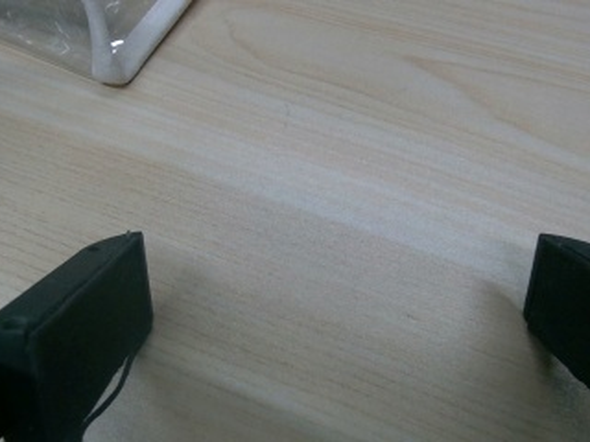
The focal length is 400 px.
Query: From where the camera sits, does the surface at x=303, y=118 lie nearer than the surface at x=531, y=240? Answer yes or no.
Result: No.
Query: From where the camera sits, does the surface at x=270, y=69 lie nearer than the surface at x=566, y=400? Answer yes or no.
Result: No.
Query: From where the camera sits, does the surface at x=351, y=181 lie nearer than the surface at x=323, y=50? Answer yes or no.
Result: Yes.
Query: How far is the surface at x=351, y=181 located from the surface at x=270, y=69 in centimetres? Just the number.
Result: 5.2
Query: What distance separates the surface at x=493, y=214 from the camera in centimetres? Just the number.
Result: 11.0
